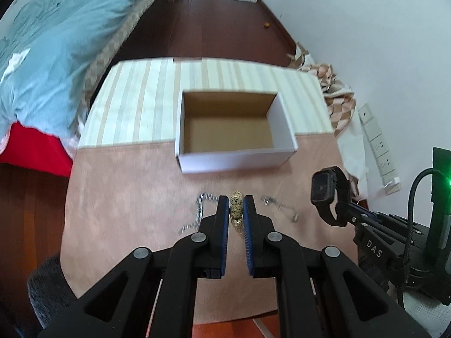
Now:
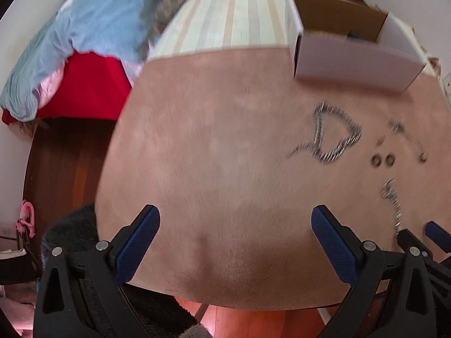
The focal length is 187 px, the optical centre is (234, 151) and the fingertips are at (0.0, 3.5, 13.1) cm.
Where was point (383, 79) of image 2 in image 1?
[258, 164]
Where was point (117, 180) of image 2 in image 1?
[75, 249]
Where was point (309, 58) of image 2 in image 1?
[189, 165]
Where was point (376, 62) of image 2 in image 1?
[246, 159]
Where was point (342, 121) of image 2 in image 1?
[218, 205]
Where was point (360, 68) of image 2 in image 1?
[233, 163]
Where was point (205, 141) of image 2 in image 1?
[127, 225]
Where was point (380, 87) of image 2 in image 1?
[258, 168]
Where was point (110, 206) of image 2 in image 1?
[74, 266]
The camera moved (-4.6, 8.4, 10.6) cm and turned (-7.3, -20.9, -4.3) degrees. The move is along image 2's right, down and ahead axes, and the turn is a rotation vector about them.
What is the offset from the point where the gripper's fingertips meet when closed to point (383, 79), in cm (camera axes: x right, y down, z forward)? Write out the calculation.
Match in image 1: (258, 164)
Lens distortion: too large to triangulate
Depth ≈ 17.1 cm
Right of the camera ≈ 19.4 cm
Down from the camera ≈ -9.4 cm
Offset = (right, down, depth) - fingertips = (19.4, -9.4, 17.1) - (0.0, 3.5, 13.1) = (19.4, -12.9, 4.0) cm
Would the fingertips close on that exact spot? no
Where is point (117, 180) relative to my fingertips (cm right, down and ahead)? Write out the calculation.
Match in image 1: (75, 249)
Lens distortion: too large to triangulate
Depth ≈ 19.9 cm
Right of the camera ≈ -14.6 cm
Down from the camera ≈ 3.6 cm
Offset = (right, down, depth) - fingertips = (-14.6, 3.6, 19.9) - (0.0, 3.5, 13.1) = (-14.6, 0.1, 6.8) cm
Would the fingertips close on that exact spot? no
